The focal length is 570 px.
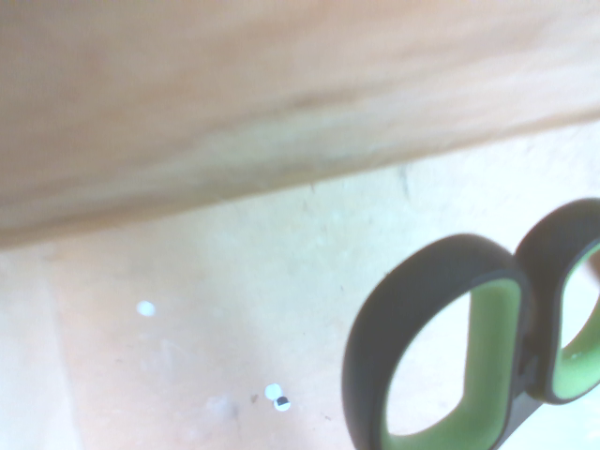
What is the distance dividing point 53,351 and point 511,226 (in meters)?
0.26

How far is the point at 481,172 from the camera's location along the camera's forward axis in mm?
321

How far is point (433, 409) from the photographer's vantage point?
12.69 inches

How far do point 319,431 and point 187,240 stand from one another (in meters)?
0.13

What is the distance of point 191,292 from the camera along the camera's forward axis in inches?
12.46

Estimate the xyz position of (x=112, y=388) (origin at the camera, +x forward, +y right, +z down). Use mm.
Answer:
(315, -104, 93)

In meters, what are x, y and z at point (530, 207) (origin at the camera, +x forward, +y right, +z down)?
(0.321, 0.128, -0.007)

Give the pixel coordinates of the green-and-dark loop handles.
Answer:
[487,348]

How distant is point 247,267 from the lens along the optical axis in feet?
1.04

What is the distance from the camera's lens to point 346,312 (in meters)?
0.32

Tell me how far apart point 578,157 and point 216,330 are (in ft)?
0.74

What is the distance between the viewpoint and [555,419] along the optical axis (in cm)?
32.4

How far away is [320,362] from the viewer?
316mm

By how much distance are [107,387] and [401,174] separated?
20.1 centimetres

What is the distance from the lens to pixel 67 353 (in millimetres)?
316
